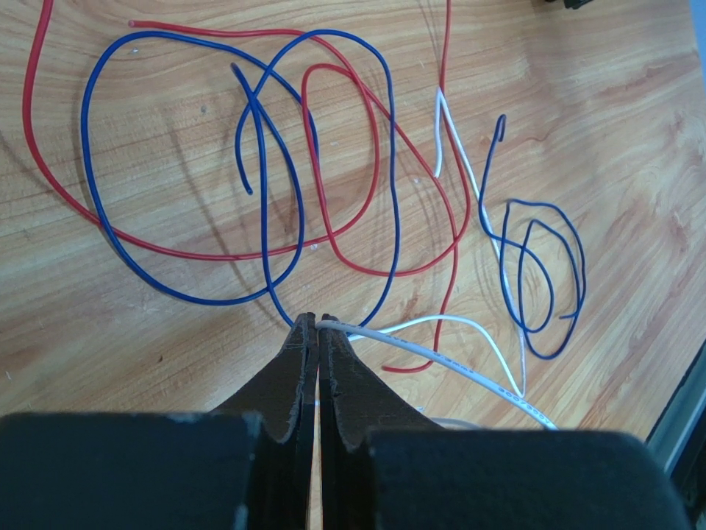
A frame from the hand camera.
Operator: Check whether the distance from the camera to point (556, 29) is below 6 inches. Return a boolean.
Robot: False
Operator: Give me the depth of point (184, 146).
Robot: 6.2 inches.
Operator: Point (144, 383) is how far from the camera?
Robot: 5.7 inches.
